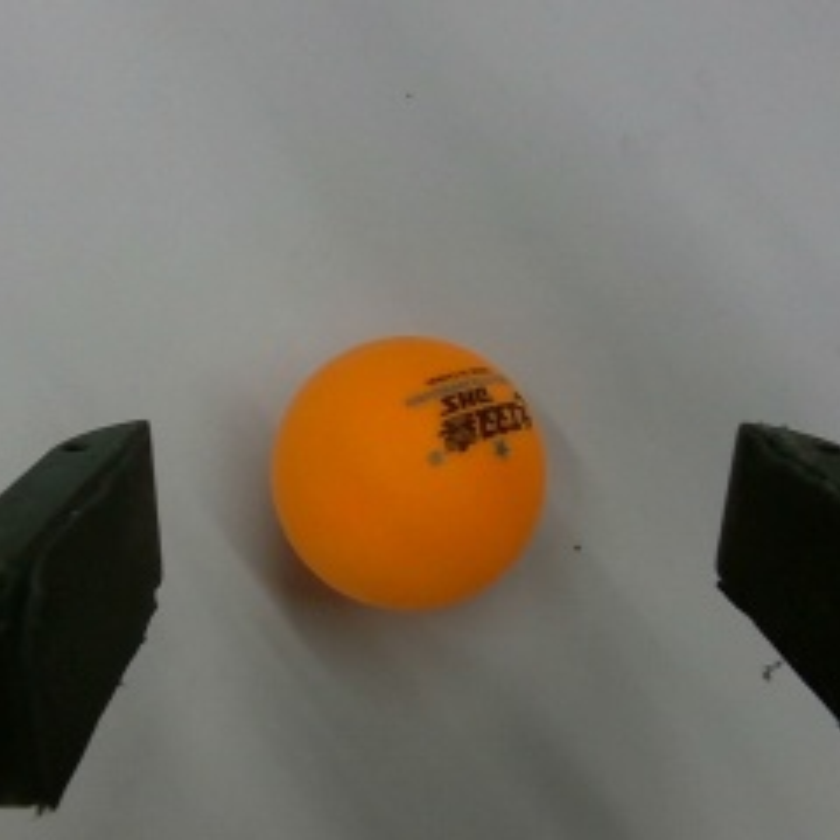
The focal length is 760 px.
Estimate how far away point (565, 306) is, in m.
0.138
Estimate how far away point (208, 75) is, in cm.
13.8
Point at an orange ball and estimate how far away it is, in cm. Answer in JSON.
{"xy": [407, 470], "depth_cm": 9.5}
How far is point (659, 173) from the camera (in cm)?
14.3
